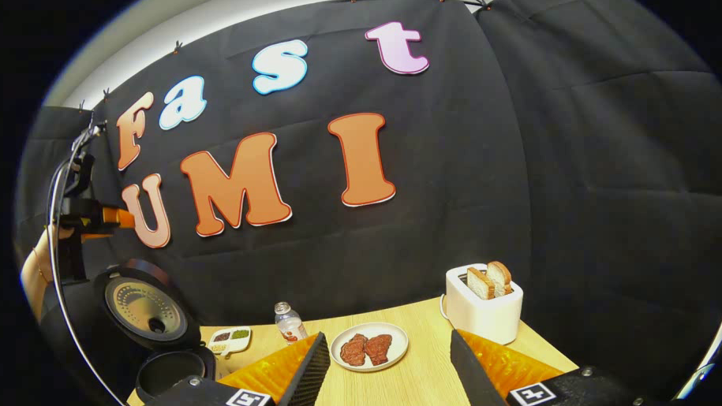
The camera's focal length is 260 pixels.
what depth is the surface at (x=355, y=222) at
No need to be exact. roughly 76 cm
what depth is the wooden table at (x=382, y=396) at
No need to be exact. roughly 36 cm
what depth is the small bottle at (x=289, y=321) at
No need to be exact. roughly 51 cm
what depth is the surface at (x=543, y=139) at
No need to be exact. roughly 64 cm
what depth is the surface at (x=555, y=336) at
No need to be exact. roughly 57 cm
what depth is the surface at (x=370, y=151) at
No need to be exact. roughly 74 cm
